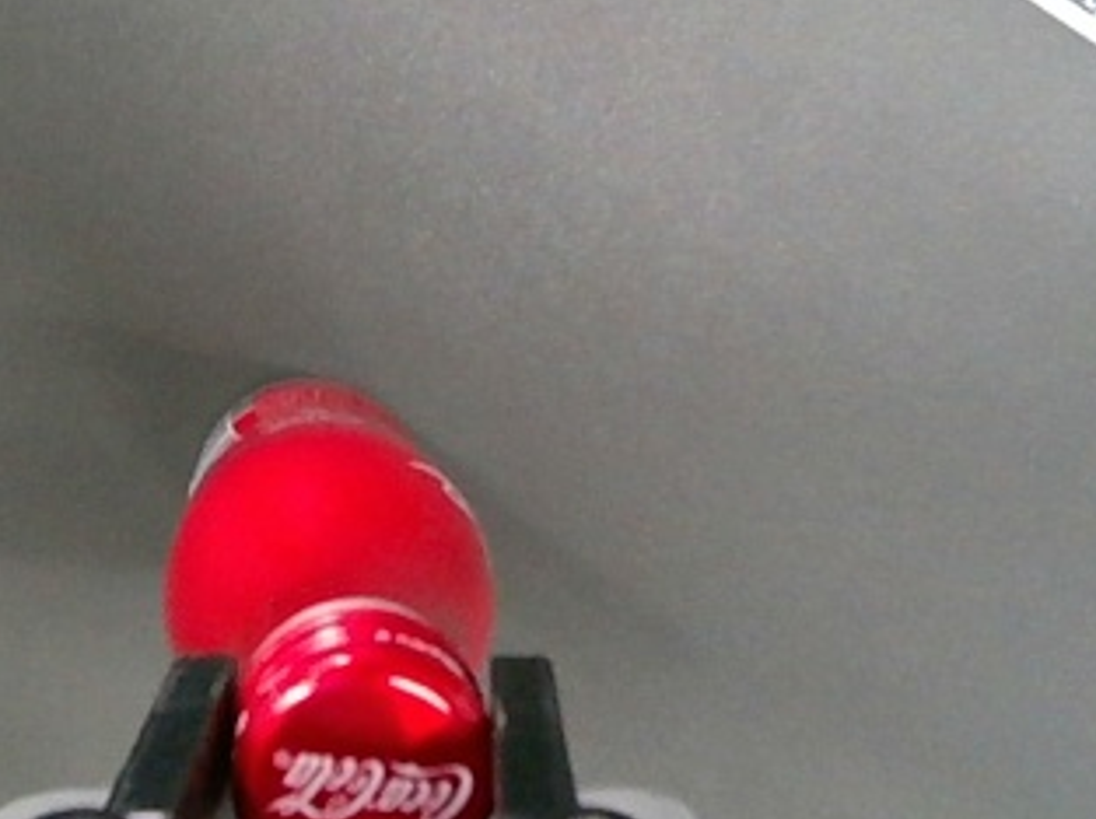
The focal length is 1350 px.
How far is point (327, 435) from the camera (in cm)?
22.0
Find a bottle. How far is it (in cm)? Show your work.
Position in the image: (330, 565)
Opposite edges: (173, 644), (488, 644)
Size in the image = 488 - 173 = 315 px
Real size ≈ 4.7 cm
Distance from the camera = focal length * real size / size in the image = 1350 * 4.7 / 315 = 20.1 cm
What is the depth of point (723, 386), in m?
0.339
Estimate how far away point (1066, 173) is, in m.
0.357
